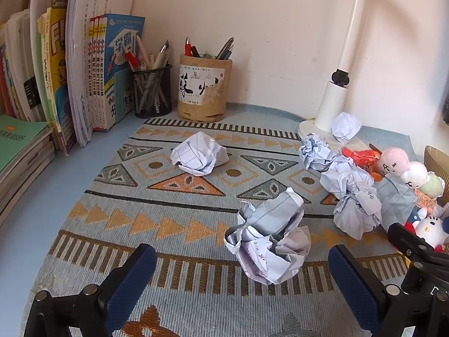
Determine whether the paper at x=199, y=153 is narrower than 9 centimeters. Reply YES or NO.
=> YES.
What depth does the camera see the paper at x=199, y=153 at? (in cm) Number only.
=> 23.3
